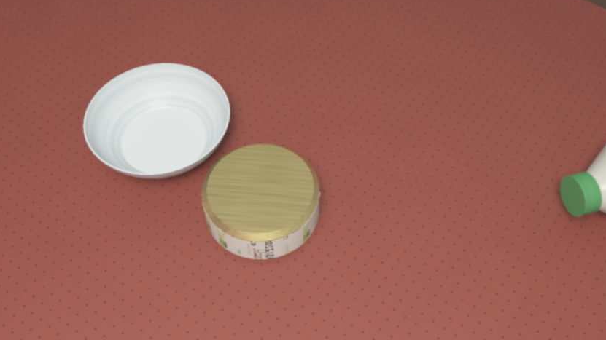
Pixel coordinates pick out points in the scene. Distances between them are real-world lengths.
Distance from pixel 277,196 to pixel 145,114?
~15.4cm
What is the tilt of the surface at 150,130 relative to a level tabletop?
~0 deg
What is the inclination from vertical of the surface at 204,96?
~36 deg
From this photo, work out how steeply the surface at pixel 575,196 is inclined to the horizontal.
~90 deg
